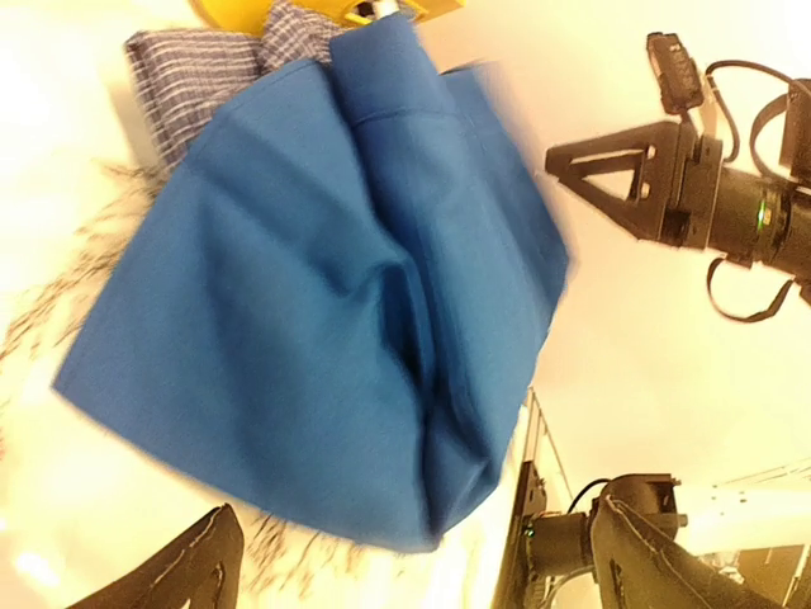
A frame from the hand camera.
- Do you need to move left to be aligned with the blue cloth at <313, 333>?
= yes
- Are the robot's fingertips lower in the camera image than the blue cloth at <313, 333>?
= yes
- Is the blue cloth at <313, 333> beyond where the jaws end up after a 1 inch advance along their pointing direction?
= yes
